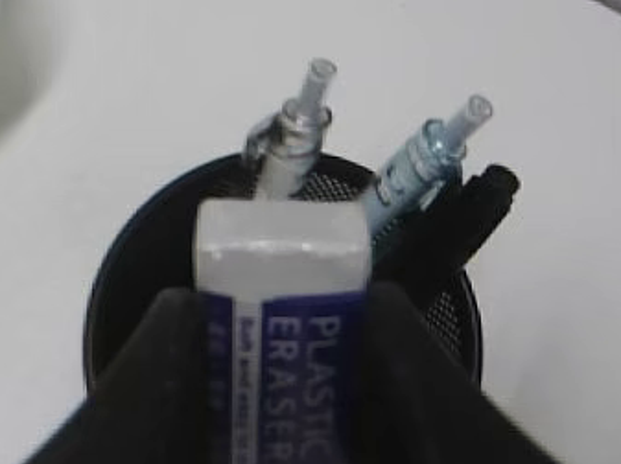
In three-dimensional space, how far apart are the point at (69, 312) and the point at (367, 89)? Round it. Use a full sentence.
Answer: A straight line from the point at (69, 312) to the point at (367, 89) would be 12 centimetres long.
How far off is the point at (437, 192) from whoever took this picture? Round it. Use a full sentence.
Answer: The depth of the point at (437, 192) is 19 centimetres.
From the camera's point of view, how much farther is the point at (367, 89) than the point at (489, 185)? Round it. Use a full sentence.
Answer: Compared with the point at (489, 185), the point at (367, 89) is farther from the lens by 14 centimetres.
